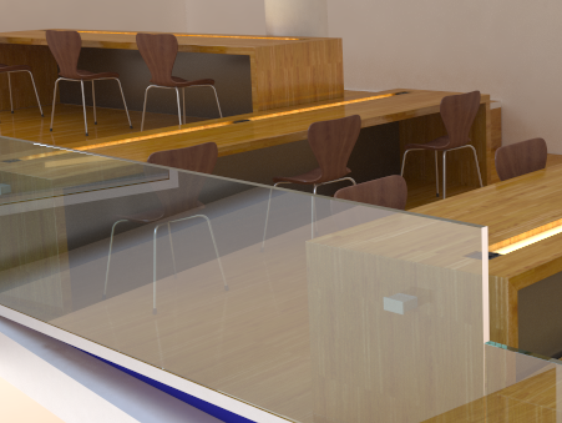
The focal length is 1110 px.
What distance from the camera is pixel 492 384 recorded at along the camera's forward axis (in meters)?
2.95

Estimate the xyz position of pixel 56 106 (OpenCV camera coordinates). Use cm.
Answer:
(-179, -85, 915)

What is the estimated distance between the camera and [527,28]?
806cm

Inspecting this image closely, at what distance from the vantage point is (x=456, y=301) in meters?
3.00

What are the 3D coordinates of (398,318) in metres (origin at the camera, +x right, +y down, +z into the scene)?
(0.34, 0.31, 3.19)

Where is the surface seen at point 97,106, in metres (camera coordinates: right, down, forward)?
(-1.44, -0.84, 8.99)

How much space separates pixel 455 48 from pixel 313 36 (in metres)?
1.60

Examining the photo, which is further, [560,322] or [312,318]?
[312,318]

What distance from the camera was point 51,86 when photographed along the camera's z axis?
9284 millimetres

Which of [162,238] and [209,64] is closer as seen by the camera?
[162,238]

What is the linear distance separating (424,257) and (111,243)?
1.64 metres

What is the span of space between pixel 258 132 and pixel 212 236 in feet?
6.62

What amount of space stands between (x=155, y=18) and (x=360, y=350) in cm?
769

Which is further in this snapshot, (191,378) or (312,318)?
(191,378)

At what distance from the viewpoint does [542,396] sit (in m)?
2.82

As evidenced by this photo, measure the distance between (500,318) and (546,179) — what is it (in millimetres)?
1365

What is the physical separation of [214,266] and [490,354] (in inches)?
47.6

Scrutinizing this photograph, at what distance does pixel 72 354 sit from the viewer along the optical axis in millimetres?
4874

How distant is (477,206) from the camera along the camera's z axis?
3.86 metres

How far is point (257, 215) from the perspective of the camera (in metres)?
3.61

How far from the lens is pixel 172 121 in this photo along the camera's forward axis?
8000 mm

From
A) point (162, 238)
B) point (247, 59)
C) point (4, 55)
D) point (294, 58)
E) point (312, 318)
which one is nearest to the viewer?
point (312, 318)

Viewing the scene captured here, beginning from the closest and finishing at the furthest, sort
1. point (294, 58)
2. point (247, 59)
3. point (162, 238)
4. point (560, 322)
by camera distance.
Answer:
point (560, 322)
point (162, 238)
point (294, 58)
point (247, 59)
